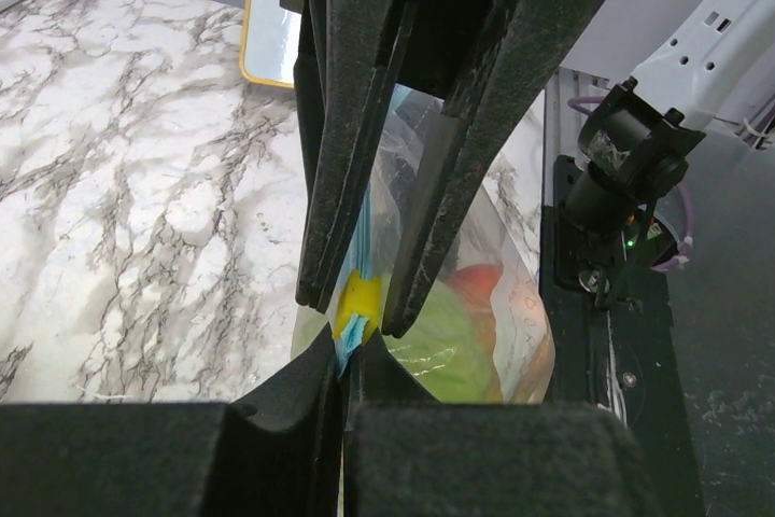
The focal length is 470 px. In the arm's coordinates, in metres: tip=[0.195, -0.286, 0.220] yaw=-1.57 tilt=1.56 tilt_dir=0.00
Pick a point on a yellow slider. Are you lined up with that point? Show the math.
Yellow slider: at (360, 296)
Going straight down, the gripper lands at: (349, 322)
Gap right in the picture ~ 0.000 m
Gap up in the picture ~ -0.013 m, ignoring height (the point only appears above the landing spot because of the viewpoint)
Picture right, in the arm's axes = (cos(yaw), sin(yaw)) = (cos(-1.57), sin(-1.57)) = (0.001, -1.000)
Picture up, in the arm's axes = (-sin(yaw), cos(yaw)) = (1.000, 0.001)
Move = gap right * picture right + gap up * picture up = 0.000 * (0.001, -1.000) + (-0.013) * (1.000, 0.001) = (-0.013, 0.000) m
New position = tip + move = (0.195, -0.286) + (-0.013, 0.000) = (0.182, -0.286) m
Distance to move = sqrt((-0.013)**2 + 0.000**2) = 0.013 m
Lined up (within 0.02 m)? 0.013 < 0.02, so yes
